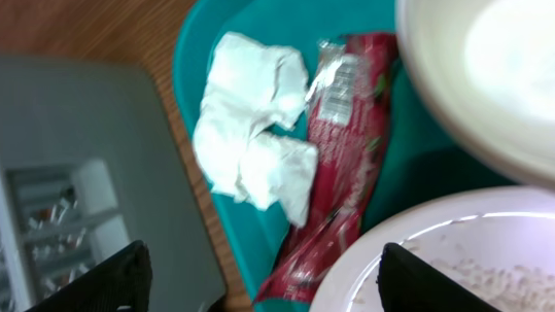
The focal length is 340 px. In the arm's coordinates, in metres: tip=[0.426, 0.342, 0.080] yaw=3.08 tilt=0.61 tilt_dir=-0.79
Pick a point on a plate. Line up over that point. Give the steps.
Plate: pixel (510, 232)
Spot straight below the gripper: (334, 206)
Error right in the picture ≈ 0.068 m
Error up in the picture ≈ -0.002 m
Picture right, in the arm's axes = (cos(yaw), sin(yaw)) = (cos(3.08), sin(3.08)) = (-0.998, 0.062)
Picture up, in the arm's axes = (-sin(yaw), cos(yaw)) = (-0.062, -0.998)
Move = error right · picture right + error up · picture up = 0.068 · (-0.998, 0.062) + (-0.002) · (-0.062, -0.998) = (-0.068, 0.006) m
New position = tip + move = (0.426, 0.342) + (-0.068, 0.006) = (0.358, 0.348) m
Distance to move = √((-0.068)² + 0.006²) = 0.068 m
Lined up before the move (within 0.02 m)? 0.068 ≥ 0.02, so no
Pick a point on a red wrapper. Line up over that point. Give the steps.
Red wrapper: pixel (350, 107)
Spot straight below the gripper: (334, 206)
Error right in the picture ≈ 0.007 m
Error up in the picture ≈ 0.047 m
Picture right, in the arm's axes = (cos(yaw), sin(yaw)) = (cos(3.08), sin(3.08)) = (-0.998, 0.062)
Picture up, in the arm's axes = (-sin(yaw), cos(yaw)) = (-0.062, -0.998)
Move = error right · picture right + error up · picture up = 0.007 · (-0.998, 0.062) + 0.047 · (-0.062, -0.998) = (-0.010, -0.046) m
New position = tip + move = (0.426, 0.342) + (-0.010, -0.046) = (0.416, 0.296) m
Distance to move = √((-0.010)² + (-0.046)²) = 0.047 m
Lined up before the move (within 0.02 m)? 0.047 ≥ 0.02, so no
